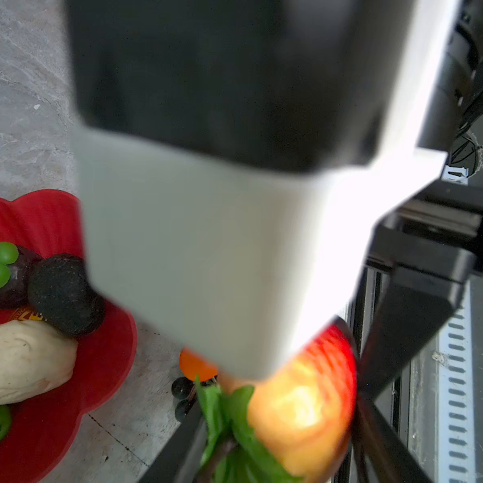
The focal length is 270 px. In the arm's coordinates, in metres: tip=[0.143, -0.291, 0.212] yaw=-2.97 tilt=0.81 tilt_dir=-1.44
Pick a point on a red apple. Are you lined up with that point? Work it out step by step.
Red apple: at (301, 405)
Where the gripper would land if lowered straight down: (278, 405)
Gap right in the picture ≈ 0.005 m
Gap up in the picture ≈ 0.004 m
Picture right, in the arm's axes = (cos(yaw), sin(yaw)) = (cos(-2.97), sin(-2.97)) = (-0.985, -0.171)
Picture up, in the arm's axes = (-sin(yaw), cos(yaw)) = (0.171, -0.985)
Move = gap right × picture right + gap up × picture up = 0.005 × (-0.985, -0.171) + 0.004 × (0.171, -0.985) = (-0.004, -0.005) m
Goal = tip + move = (0.143, -0.291) + (-0.004, -0.005) = (0.139, -0.296) m
Distance to move = √((-0.004)² + (-0.005)²) = 0.006 m
Lined up (within 0.02 m)? 0.006 < 0.02, so yes
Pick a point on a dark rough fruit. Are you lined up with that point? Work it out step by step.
Dark rough fruit: at (67, 302)
Where the gripper would land if lowered straight down: (278, 405)
Gap right in the picture ≈ -0.185 m
Gap up in the picture ≈ 0.058 m
Picture right, in the arm's axes = (cos(yaw), sin(yaw)) = (cos(-2.97), sin(-2.97)) = (-0.985, -0.171)
Picture up, in the arm's axes = (-sin(yaw), cos(yaw)) = (0.171, -0.985)
Move = gap right × picture right + gap up × picture up = -0.185 × (-0.985, -0.171) + 0.058 × (0.171, -0.985) = (0.192, -0.025) m
Goal = tip + move = (0.143, -0.291) + (0.192, -0.025) = (0.335, -0.316) m
Distance to move = √(0.192² + (-0.025)²) = 0.194 m
Lined up (within 0.02 m)? 0.194 ≥ 0.02, so no
